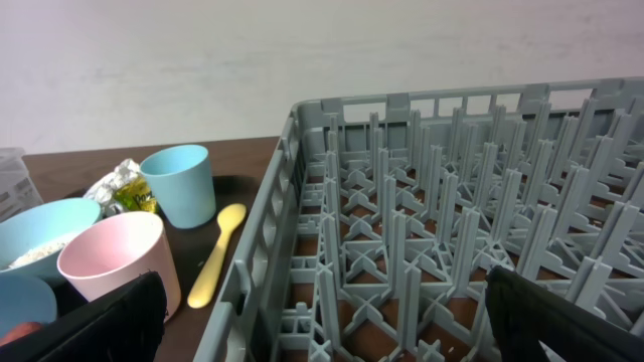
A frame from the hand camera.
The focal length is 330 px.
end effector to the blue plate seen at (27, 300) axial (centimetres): 13.7
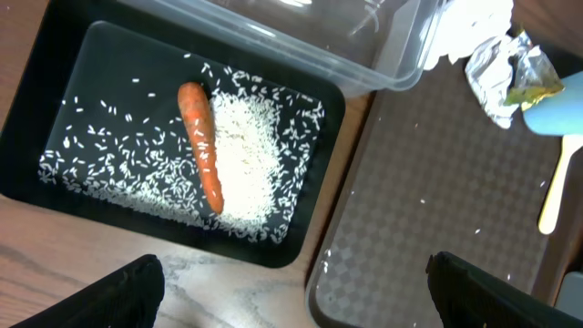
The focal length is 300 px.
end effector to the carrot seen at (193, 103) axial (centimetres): 20.0
